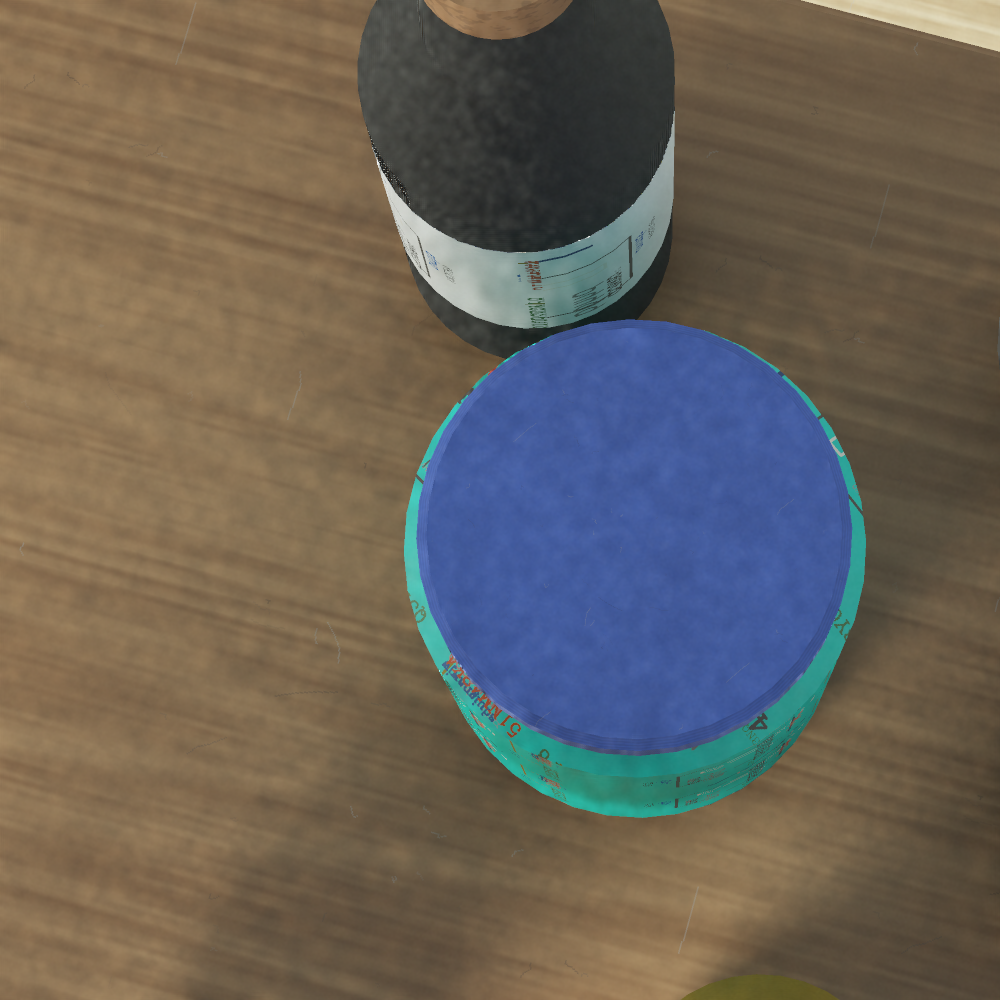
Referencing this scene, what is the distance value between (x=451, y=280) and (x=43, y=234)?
121 mm

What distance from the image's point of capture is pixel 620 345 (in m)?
0.70

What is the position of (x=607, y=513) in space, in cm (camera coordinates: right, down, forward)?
(2.0, 0.2, 69.5)

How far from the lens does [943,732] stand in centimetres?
82.7

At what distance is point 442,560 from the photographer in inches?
27.37

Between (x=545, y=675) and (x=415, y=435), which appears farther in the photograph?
(x=415, y=435)

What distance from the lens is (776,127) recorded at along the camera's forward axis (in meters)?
0.85

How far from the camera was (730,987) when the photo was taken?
2.329ft

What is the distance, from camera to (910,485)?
32.89 inches

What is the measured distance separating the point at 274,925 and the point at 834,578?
0.19m

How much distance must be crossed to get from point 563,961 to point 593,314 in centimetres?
14.2

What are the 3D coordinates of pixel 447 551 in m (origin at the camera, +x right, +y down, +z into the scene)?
(-0.010, 0.009, 0.695)

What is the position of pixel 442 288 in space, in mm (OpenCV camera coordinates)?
(-12, -45, 795)

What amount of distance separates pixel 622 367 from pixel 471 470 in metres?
0.03

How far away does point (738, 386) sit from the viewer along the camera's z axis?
0.70 meters

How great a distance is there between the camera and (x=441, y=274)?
77.8cm

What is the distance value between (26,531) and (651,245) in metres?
0.16

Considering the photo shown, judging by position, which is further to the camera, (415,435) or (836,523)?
(415,435)

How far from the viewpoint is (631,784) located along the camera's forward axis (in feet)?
2.38

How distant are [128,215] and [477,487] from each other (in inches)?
7.29

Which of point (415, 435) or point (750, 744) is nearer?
point (750, 744)
